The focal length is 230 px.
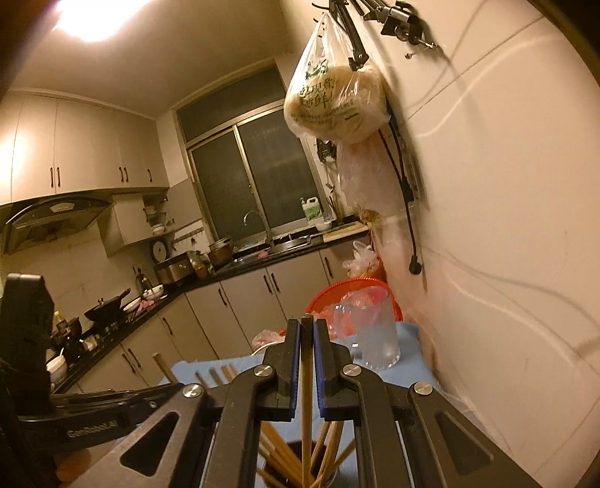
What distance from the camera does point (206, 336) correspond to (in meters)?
1.722

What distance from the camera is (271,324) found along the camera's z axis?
5.334ft

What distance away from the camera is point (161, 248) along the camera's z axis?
6.429 ft

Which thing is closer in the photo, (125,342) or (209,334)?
(125,342)

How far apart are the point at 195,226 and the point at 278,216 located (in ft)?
2.702

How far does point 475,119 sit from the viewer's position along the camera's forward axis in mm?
175

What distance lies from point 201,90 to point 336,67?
2.181m

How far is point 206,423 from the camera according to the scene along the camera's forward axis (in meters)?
0.058

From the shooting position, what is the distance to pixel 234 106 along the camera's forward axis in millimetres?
1770

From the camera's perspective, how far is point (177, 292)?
1532mm

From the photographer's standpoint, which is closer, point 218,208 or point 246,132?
point 246,132

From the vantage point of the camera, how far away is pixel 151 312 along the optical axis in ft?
4.030

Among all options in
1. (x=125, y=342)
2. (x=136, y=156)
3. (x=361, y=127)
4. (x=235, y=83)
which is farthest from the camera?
(x=235, y=83)

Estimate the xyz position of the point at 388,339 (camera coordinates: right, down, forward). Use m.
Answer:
(0.157, 0.138, 0.386)

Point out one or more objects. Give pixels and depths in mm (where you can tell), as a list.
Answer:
- holder [290,449]
- filled plastic bag [334,101]: 378 mm

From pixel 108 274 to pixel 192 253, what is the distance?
0.790 metres

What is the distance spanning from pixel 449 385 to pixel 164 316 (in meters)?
1.594

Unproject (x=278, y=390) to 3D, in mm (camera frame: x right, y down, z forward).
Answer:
(-8, 45, 73)
